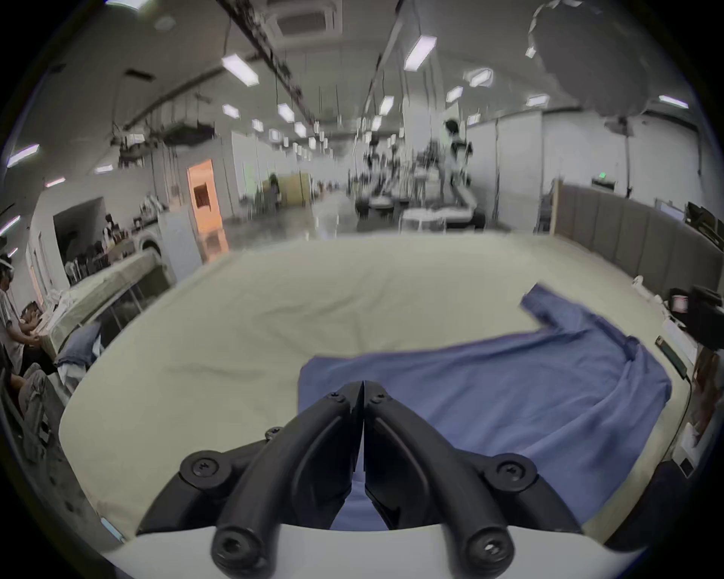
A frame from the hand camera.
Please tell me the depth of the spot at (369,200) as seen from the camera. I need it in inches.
143 in
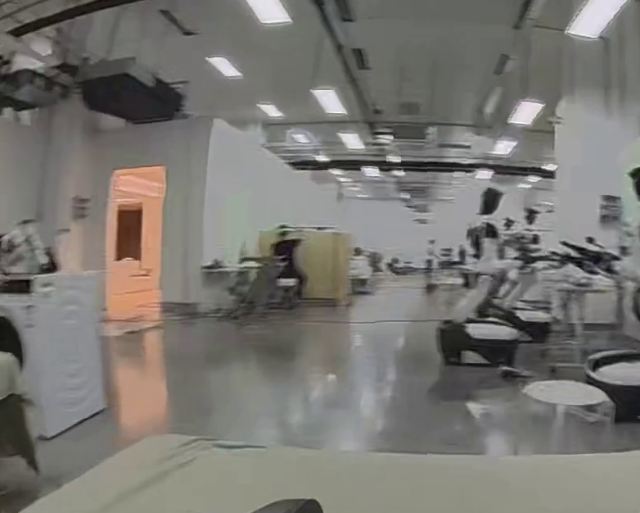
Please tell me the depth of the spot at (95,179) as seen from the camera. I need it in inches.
311 in
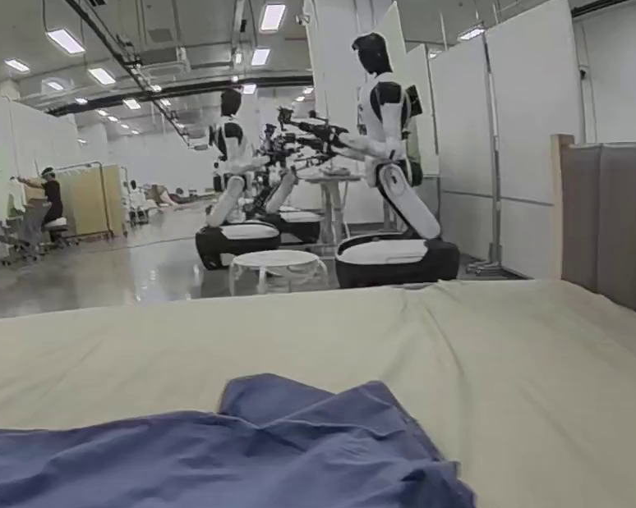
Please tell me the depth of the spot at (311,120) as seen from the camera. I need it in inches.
100 in
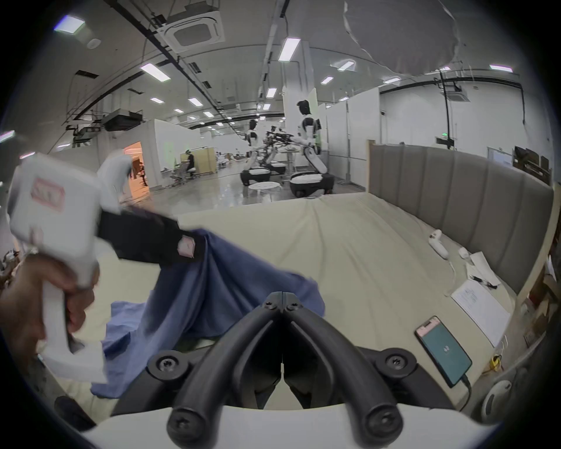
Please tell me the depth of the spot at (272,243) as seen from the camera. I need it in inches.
23 in
